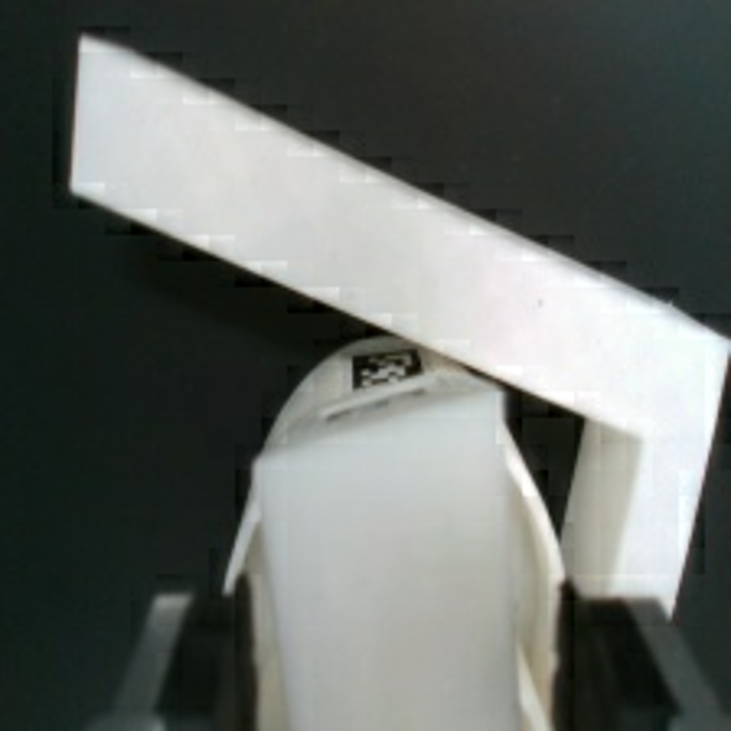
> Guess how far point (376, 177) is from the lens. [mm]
Looks like 127 mm.
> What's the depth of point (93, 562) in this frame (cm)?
Depth: 16.9 cm.
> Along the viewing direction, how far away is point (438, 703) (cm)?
9.7 cm from the camera.
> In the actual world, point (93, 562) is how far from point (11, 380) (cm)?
Looks like 4.1 cm.
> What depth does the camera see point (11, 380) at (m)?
That's 0.159 m.
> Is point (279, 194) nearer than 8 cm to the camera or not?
no
